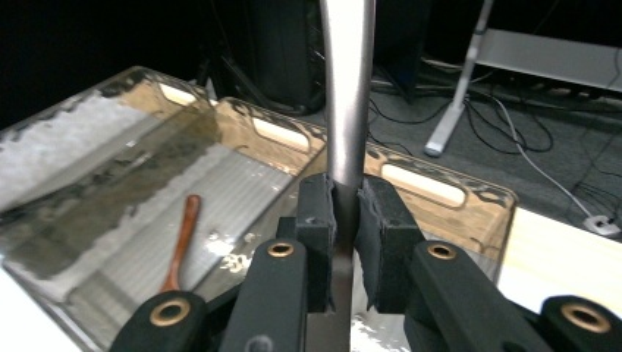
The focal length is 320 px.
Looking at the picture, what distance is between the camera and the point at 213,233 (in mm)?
339

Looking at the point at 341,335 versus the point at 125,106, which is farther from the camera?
the point at 125,106

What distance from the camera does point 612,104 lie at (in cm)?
155.0

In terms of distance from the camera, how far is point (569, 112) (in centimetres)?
154.0

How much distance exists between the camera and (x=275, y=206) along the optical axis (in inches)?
10.56

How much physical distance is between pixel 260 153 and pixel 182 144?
3.76 inches

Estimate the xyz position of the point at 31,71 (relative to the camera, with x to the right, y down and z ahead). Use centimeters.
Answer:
(-43.8, -16.5, 49.8)

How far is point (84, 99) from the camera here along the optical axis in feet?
1.39

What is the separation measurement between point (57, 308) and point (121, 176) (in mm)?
129

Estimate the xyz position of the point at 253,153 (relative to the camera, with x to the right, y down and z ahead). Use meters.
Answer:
(-0.076, -0.030, 0.426)

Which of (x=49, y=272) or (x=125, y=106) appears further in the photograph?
(x=125, y=106)

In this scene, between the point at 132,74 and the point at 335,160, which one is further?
the point at 132,74

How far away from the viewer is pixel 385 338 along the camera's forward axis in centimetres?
25.7

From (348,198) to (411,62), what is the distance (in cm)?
148.4

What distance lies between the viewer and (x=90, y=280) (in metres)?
0.31

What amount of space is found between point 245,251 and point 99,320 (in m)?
0.16

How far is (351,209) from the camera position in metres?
0.10

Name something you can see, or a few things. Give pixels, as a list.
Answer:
- metal utensil handle (348, 94)
